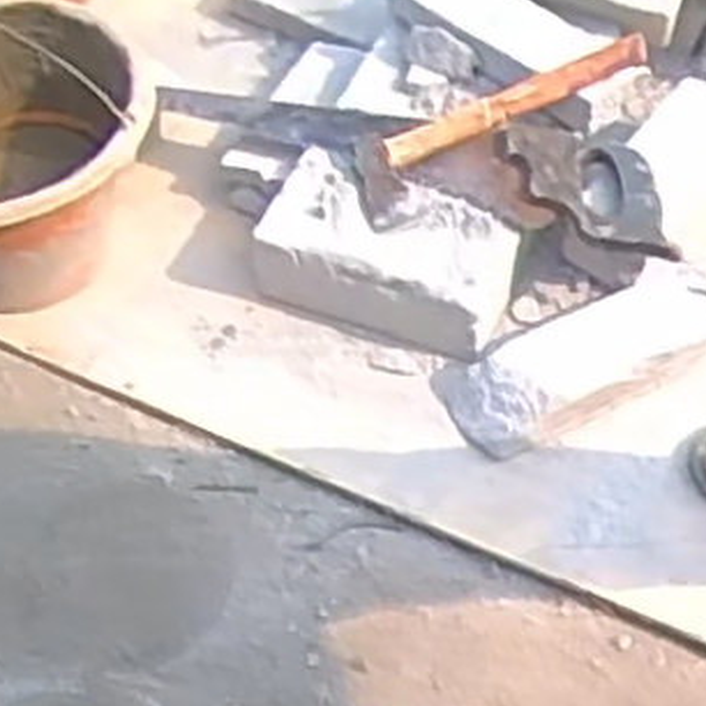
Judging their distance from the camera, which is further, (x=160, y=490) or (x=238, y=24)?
(x=238, y=24)

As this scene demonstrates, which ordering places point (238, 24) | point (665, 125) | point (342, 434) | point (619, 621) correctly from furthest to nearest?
1. point (238, 24)
2. point (665, 125)
3. point (342, 434)
4. point (619, 621)

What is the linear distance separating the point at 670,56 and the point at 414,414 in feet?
1.551

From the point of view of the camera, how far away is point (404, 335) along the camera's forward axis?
1.179m

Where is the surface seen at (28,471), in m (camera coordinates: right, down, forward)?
(-0.263, 0.096, 1.127)

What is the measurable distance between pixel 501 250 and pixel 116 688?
456mm

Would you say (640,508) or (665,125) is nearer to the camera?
(640,508)

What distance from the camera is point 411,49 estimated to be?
1300mm

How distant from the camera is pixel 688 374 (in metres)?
1.124

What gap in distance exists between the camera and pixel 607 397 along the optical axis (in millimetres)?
1108

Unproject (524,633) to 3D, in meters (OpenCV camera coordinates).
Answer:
(0.127, 0.207, 1.019)

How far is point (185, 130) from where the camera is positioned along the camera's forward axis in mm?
1324

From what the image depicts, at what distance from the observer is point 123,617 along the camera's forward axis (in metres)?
1.043

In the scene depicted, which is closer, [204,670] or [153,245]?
[204,670]

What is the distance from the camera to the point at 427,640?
3.354ft

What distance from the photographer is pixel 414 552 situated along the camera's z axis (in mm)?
1061

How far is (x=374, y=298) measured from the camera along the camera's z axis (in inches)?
45.76

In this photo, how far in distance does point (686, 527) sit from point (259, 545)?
0.329 metres

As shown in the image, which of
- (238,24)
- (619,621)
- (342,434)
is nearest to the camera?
(619,621)

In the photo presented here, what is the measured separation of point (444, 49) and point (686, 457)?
1.446ft

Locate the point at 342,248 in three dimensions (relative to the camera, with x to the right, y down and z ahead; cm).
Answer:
(-0.9, -8.7, 116.2)

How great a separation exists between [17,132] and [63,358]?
9.38 inches

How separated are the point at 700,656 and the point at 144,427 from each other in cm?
48.1
